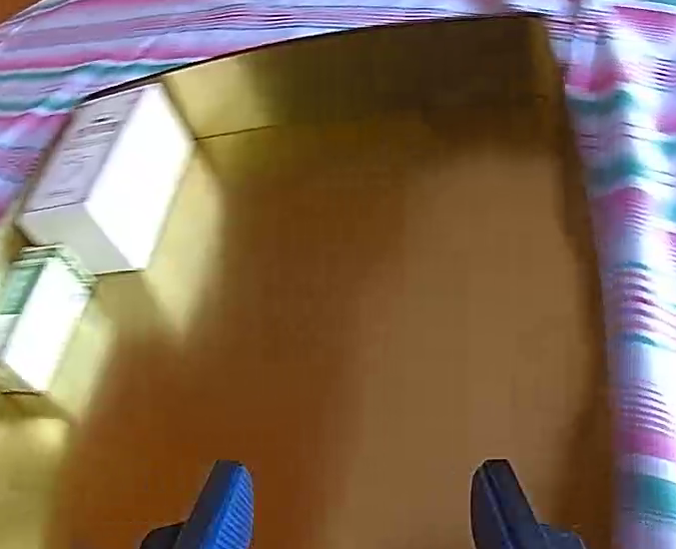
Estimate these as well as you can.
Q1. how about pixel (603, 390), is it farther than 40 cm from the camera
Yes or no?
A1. No

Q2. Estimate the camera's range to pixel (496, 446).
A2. It's about 19.9 cm away.

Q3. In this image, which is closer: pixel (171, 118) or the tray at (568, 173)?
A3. The nearer one is the tray at (568, 173).

